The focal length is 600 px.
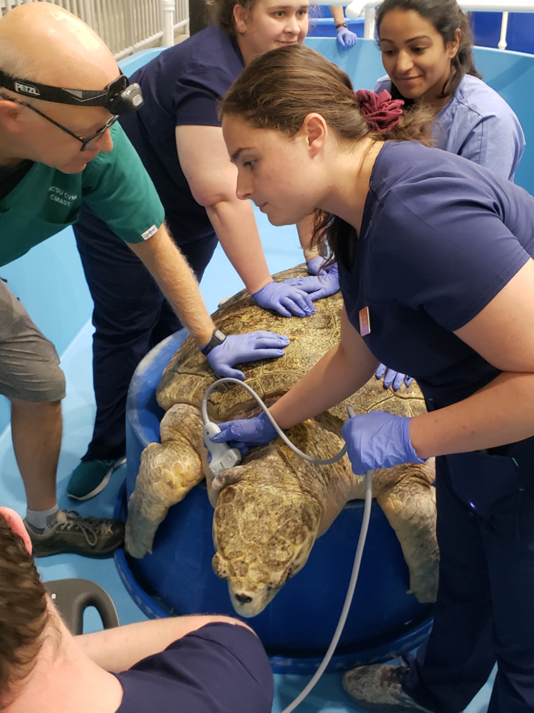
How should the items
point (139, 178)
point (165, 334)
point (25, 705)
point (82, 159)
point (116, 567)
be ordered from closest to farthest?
point (25, 705)
point (82, 159)
point (139, 178)
point (116, 567)
point (165, 334)

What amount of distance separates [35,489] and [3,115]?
1.04m

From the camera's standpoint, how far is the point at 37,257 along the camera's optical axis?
242 centimetres

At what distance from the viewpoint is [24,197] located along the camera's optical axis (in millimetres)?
1325

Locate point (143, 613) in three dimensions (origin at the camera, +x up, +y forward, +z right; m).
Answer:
(-0.71, 1.66, -0.34)

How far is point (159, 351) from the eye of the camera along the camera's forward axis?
6.50 feet

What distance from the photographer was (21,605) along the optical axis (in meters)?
0.51

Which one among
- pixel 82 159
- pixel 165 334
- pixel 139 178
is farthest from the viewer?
pixel 165 334

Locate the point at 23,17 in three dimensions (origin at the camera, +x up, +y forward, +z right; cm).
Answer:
(64, 113, -46)

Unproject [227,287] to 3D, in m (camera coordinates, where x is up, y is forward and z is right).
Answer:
(0.39, 3.43, -0.23)

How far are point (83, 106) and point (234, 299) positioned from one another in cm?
90

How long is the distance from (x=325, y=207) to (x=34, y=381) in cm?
94

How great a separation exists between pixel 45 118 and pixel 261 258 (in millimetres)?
728

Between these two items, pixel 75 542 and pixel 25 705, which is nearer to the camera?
pixel 25 705

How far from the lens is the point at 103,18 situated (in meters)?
4.28

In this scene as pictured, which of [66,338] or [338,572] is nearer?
[338,572]

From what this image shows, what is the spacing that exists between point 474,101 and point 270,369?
942 millimetres

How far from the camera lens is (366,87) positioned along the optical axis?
15.1 ft

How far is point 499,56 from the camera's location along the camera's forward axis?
416cm

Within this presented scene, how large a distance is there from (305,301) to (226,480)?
580 mm

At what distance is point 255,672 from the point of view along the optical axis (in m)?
0.72

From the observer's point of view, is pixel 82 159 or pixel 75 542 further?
pixel 75 542

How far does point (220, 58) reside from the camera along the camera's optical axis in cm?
162
